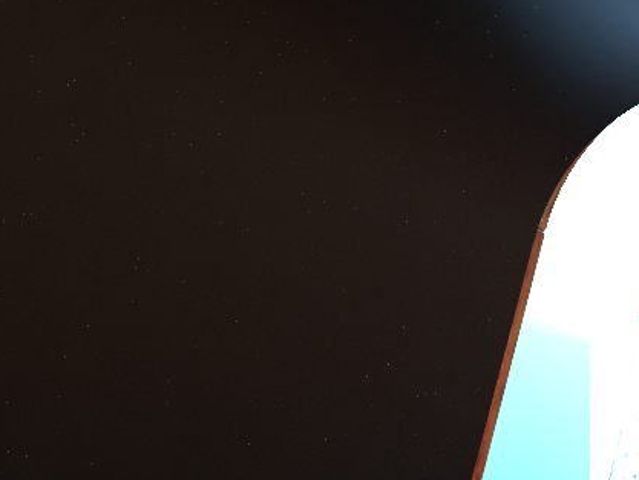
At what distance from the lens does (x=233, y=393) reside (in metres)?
3.08

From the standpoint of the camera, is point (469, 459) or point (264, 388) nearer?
point (264, 388)

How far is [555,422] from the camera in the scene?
6795 millimetres

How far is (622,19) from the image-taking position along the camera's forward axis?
335cm

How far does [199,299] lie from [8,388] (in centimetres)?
50

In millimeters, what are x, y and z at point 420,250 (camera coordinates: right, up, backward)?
(268, -26, -3558)

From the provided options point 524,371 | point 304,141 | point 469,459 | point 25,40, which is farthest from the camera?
point 524,371

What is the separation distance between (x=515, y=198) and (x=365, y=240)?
706mm

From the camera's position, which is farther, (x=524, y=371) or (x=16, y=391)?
(x=524, y=371)

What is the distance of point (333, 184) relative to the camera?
3204 millimetres

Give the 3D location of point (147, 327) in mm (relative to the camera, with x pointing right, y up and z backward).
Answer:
(-349, -174, -2819)

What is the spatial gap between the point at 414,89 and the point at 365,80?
0.63 feet

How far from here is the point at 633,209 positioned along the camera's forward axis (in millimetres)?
7852

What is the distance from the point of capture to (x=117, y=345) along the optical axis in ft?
9.06

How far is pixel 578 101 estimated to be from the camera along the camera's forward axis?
376 centimetres

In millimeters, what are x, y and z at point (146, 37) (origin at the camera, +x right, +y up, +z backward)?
(-338, 397, -2631)

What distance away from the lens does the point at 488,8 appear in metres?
3.19

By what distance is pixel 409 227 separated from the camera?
3.50 metres

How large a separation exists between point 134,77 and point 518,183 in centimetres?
155

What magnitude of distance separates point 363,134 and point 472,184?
0.55m

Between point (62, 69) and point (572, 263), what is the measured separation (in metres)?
4.96

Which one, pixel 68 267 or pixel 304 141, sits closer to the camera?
pixel 68 267

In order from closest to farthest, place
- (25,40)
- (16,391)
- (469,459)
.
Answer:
(25,40)
(16,391)
(469,459)
